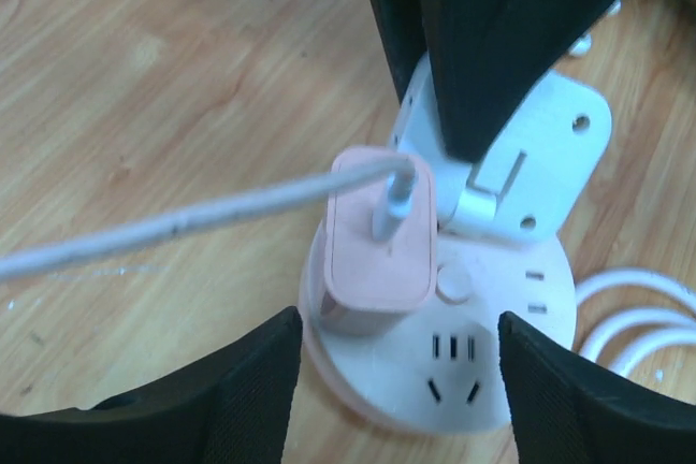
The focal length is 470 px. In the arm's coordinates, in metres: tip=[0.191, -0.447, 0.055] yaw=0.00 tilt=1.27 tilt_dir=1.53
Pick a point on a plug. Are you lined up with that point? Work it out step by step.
Plug: pixel (378, 267)
Going straight down, the gripper lands at: (399, 320)
Error right in the image ≈ -0.010 m
Error up in the image ≈ 0.000 m
Image right, in the arm's axes = (cos(yaw), sin(yaw)) = (cos(0.00), sin(0.00)) = (1.000, 0.000)
Image up, in the arm's axes = (-sin(yaw), cos(yaw)) = (0.000, 1.000)
Move = error right × image right + error up × image up = -0.010 × (1.000, 0.000) + 0.000 × (0.000, 1.000) = (-0.010, 0.000) m
New position = tip + move = (0.191, -0.447) + (-0.010, 0.000) = (0.181, -0.447) m
Distance to move = √((-0.010)² + 0.000²) = 0.010 m
Lined up (within 0.02 m)? 0.010 < 0.02, so yes
